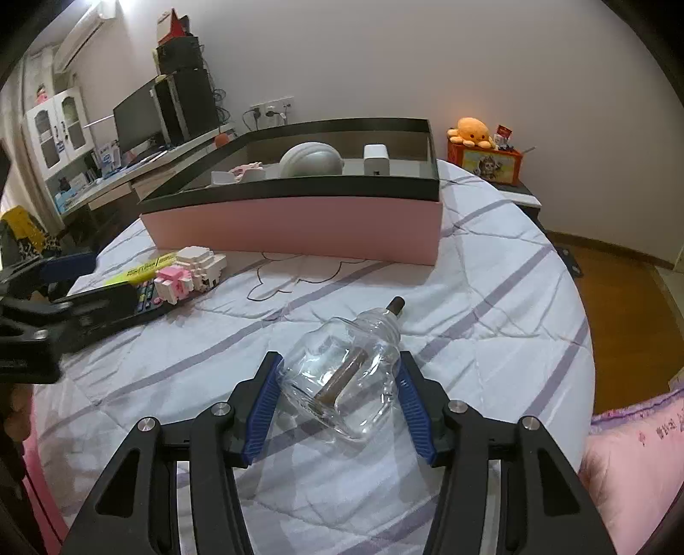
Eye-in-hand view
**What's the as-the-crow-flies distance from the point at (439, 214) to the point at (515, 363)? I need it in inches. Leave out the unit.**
3.6

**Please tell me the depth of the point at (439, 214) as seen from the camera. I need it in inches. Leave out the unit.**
5.5

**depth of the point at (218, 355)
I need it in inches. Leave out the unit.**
5.3

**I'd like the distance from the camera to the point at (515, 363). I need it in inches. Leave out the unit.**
4.1

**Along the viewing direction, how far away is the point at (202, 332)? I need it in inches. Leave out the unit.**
5.8

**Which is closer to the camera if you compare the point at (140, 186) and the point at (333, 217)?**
point at (333, 217)

